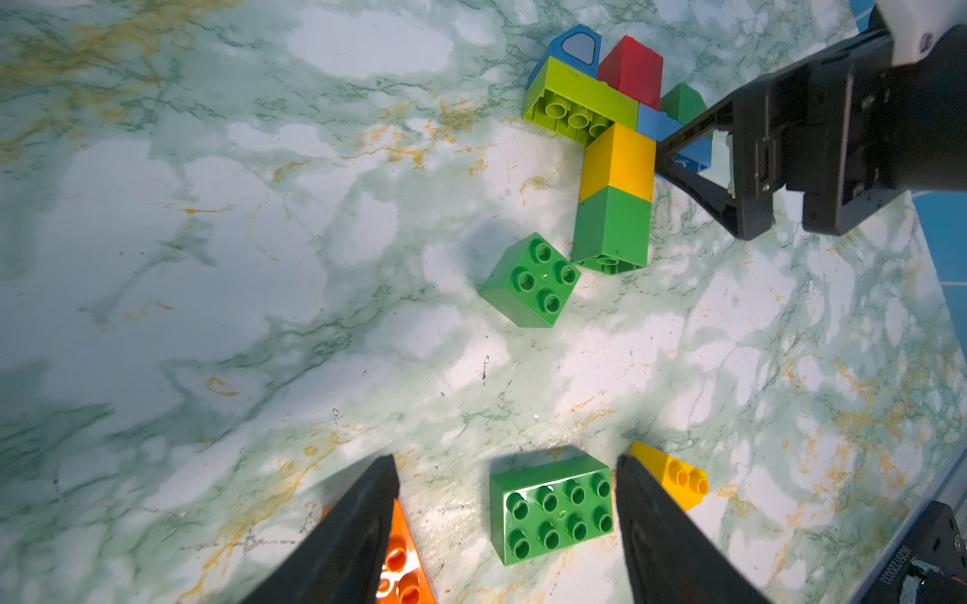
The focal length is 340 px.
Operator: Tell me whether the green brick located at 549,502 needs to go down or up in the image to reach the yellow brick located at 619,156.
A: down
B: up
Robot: B
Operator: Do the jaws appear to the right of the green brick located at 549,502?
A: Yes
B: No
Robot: B
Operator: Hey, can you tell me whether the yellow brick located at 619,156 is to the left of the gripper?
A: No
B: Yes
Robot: A
